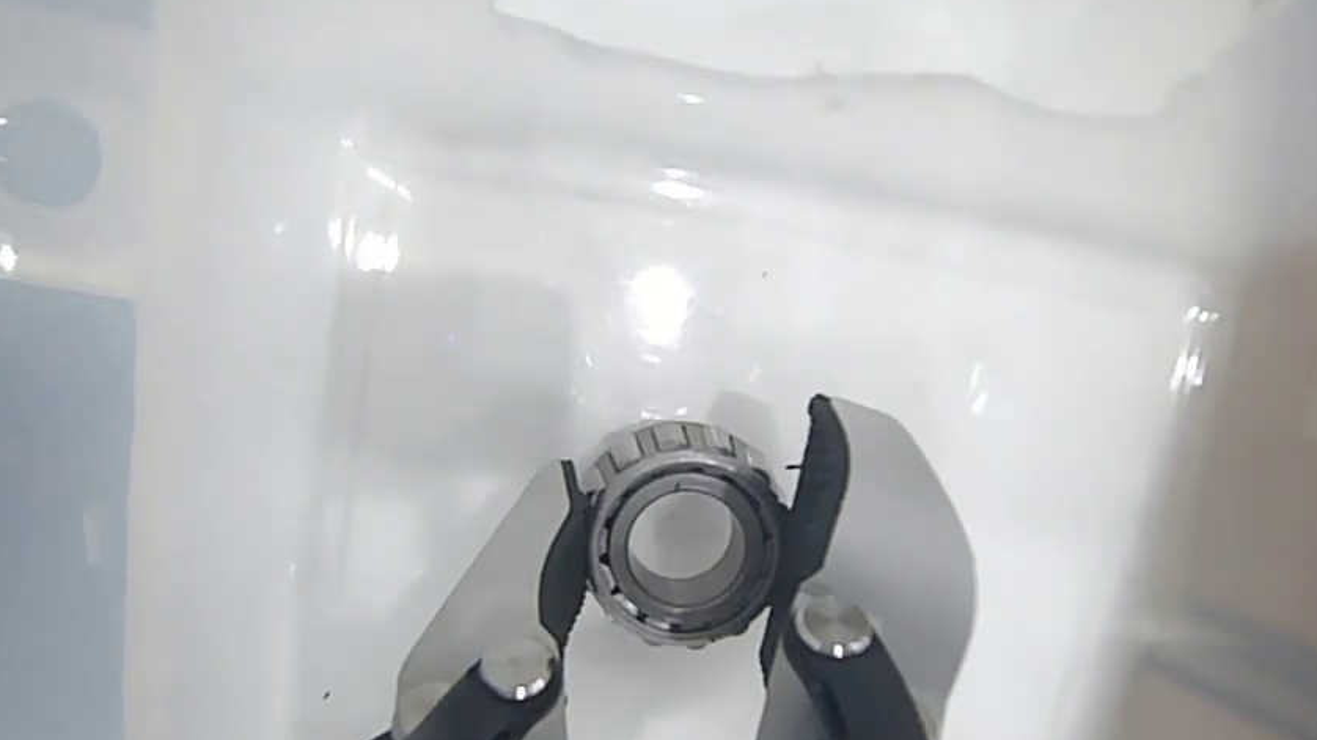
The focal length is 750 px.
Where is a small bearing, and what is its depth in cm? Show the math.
Position in the image: (684, 527)
Edges: (686, 421), (686, 644)
Apparent size = 644 - 421 = 223 px
True size ≈ 3.7 cm
Distance from the camera = focal length · true size / apparent size = 750 · 3.7 / 223 = 12.4 cm
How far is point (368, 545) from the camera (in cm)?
14.2
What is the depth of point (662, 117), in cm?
13.2
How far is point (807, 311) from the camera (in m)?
0.140
